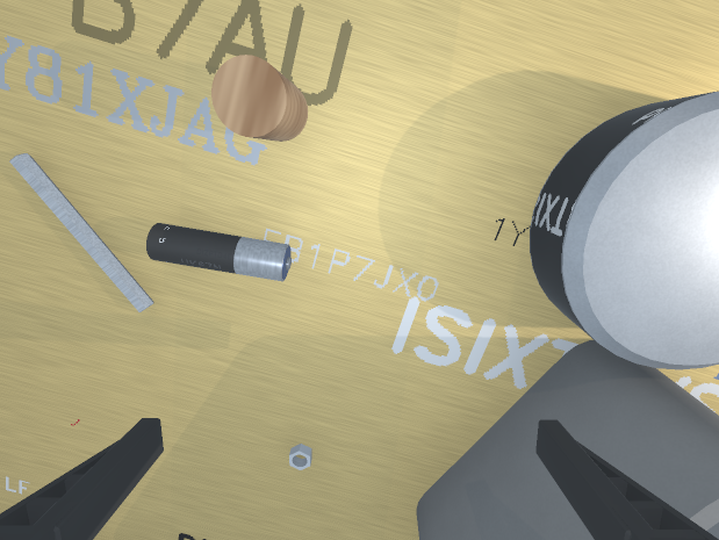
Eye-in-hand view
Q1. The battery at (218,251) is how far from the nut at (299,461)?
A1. The distance is about 10.7 centimeters.

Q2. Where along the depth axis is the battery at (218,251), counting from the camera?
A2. Roughly 13.8 centimeters.

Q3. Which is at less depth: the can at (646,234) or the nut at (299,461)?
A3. The can is closest.

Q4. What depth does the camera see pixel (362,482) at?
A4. The camera is 18.3 centimeters from pixel (362,482).

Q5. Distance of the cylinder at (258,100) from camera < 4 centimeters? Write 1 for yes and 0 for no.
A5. 0

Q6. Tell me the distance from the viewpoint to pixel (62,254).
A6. Maybe 15.6 centimeters.

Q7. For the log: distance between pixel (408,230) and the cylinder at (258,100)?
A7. Roughly 7.0 centimeters.

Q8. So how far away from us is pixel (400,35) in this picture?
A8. That's 12.8 centimeters.

